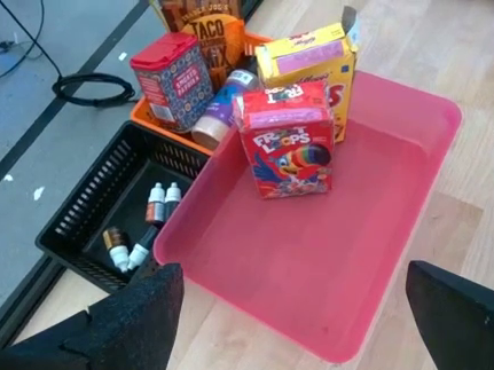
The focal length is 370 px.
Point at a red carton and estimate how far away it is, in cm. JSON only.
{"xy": [285, 115], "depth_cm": 27.5}
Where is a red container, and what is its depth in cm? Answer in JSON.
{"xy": [169, 64], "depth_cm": 35.0}
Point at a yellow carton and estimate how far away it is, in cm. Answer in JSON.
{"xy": [312, 56], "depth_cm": 29.6}
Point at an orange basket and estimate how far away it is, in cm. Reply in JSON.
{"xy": [141, 115], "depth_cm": 38.9}
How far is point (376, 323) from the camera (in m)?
0.331
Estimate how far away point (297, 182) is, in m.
0.351
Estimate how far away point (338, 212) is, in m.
0.376
